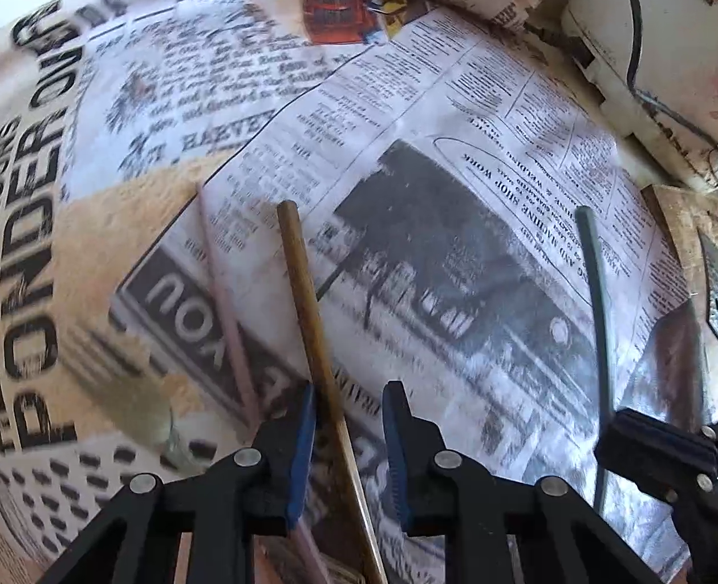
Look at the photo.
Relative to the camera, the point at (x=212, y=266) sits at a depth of 13.1 cm.
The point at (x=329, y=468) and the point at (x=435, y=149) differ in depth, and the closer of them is the point at (x=329, y=468).
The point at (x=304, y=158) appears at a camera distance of 15.0 cm.
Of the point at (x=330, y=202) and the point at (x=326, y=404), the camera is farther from the point at (x=330, y=202).
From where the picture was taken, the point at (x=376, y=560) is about 11.0 cm away.
